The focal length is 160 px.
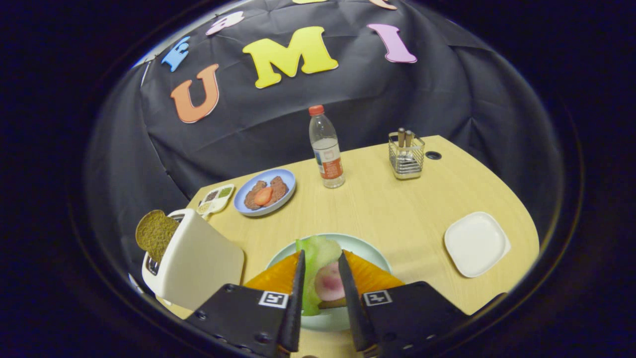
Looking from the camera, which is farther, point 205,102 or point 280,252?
point 205,102

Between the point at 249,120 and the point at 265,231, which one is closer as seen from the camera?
the point at 265,231

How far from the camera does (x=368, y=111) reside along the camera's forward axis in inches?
23.86

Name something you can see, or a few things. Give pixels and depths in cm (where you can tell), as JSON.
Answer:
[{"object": "square wire basket", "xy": [406, 157]}, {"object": "clear plastic bottle", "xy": [326, 149]}, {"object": "light wooden table", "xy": [397, 214], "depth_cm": 29.6}, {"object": "round blue plate", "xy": [287, 188], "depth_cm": 45.0}]

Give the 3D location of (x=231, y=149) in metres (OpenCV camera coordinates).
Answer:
(-0.434, -0.173, 0.656)

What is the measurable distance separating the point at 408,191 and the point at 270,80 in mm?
690

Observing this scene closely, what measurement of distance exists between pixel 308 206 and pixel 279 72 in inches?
24.53

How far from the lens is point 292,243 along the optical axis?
10.17 inches

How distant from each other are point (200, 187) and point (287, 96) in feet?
2.376

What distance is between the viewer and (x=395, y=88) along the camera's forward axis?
1.750 ft

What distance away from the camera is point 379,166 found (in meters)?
0.462

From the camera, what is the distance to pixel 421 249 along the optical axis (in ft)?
0.689

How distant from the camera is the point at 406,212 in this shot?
0.964 feet

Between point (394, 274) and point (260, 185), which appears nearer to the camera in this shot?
point (394, 274)

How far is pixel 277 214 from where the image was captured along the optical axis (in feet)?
1.264

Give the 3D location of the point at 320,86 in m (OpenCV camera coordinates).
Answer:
(-0.008, -0.448, 0.543)

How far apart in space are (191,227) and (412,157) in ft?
1.614

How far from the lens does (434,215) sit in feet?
0.853
